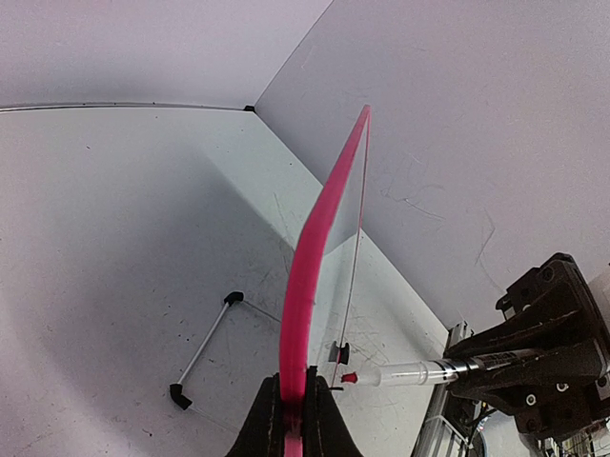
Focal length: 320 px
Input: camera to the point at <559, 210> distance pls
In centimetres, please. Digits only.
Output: 49.7
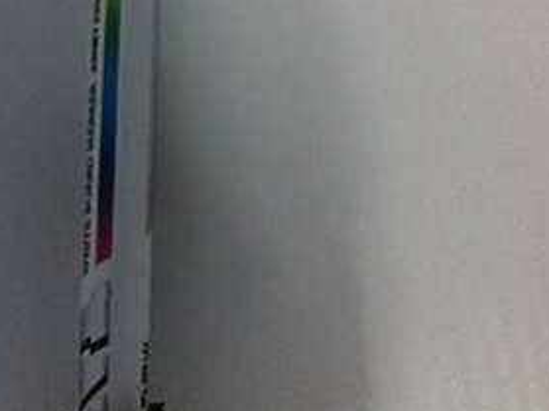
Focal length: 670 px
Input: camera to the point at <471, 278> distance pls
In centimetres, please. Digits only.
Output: 10.8
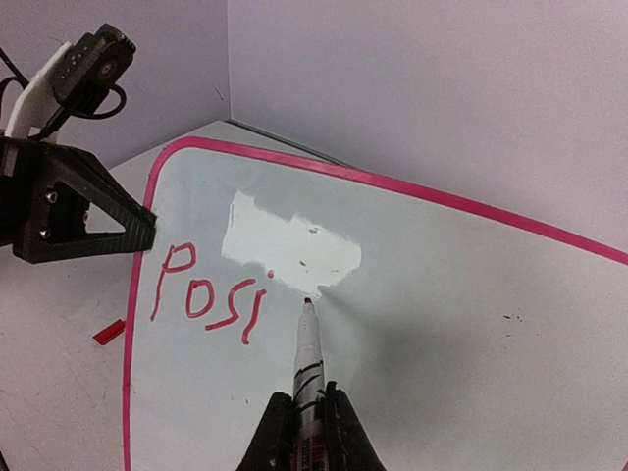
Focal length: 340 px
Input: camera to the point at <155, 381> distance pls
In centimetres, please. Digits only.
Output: 18.1
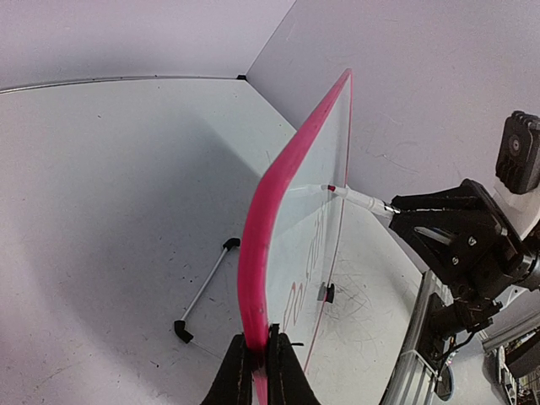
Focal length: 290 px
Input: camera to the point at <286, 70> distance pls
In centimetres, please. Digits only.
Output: 73.8
